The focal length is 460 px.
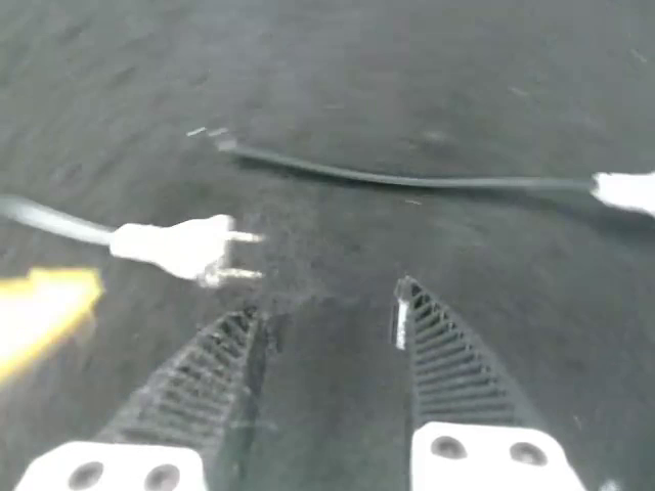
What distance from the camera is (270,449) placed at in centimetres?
16.3

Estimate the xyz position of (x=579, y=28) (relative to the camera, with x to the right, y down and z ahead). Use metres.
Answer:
(0.097, -0.080, 0.176)

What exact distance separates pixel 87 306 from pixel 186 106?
8.0 centimetres

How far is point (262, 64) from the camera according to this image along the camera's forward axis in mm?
174

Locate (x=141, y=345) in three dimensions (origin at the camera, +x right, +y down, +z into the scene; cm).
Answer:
(-6.4, 3.8, 16.6)

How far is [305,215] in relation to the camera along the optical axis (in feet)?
0.557

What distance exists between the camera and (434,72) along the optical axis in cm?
17.4

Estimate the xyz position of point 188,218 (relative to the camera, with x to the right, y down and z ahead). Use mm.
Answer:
(-48, -8, 169)

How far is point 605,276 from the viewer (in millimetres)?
169

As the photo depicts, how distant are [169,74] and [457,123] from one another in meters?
0.108

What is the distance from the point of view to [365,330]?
0.167 m

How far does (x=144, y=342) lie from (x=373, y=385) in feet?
0.271

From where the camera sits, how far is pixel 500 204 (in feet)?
0.560

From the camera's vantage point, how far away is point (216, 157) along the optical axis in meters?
0.171

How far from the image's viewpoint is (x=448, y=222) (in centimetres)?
17.0

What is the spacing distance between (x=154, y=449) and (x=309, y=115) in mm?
128

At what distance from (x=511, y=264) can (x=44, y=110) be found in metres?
0.178

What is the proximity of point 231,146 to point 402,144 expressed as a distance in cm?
6.3
